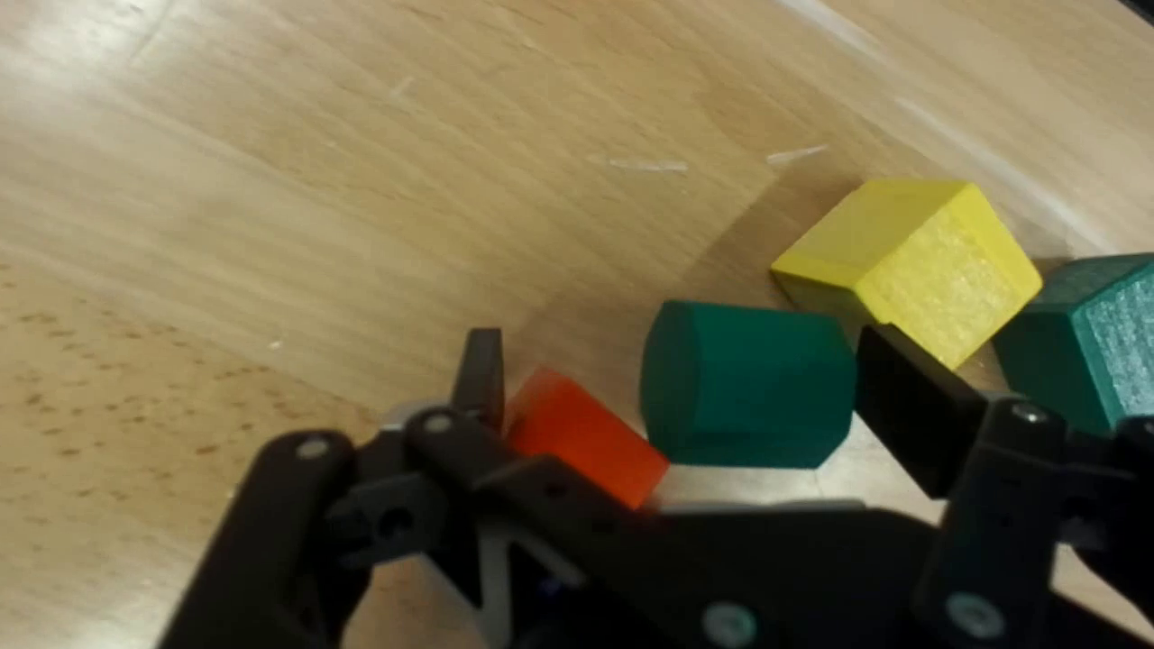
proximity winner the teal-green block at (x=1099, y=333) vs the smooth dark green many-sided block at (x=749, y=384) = smooth dark green many-sided block
